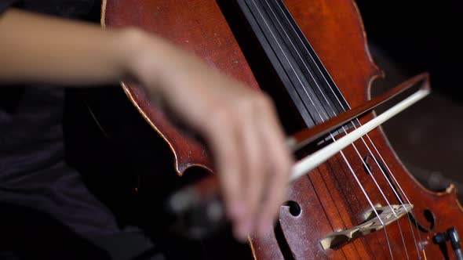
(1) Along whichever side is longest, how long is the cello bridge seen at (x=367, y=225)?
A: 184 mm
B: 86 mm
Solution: B
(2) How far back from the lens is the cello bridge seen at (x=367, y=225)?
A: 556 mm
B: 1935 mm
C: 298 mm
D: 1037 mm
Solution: A
